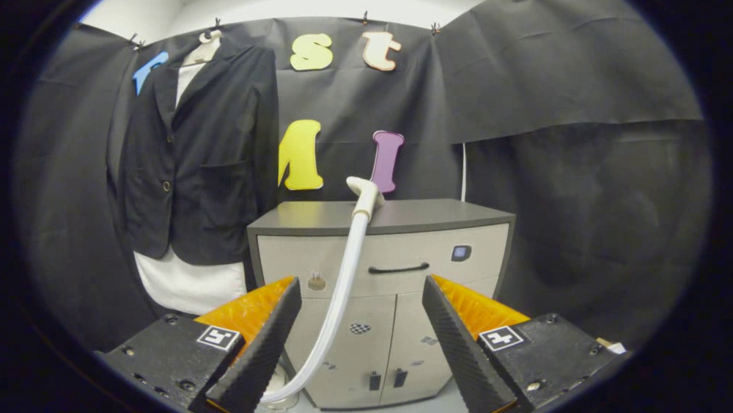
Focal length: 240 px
Estimate the camera's range to the spot at pixel [167, 220].
37.4 cm.

From this vantage point, how far off is the white garment at [191, 283]?
38.9 cm.

What's the camera depth reading for the grey cabinet at [448, 265]?
43.5 cm.

Estimate the distance between the camera and the spot at pixel [402, 280].
42.4 cm.

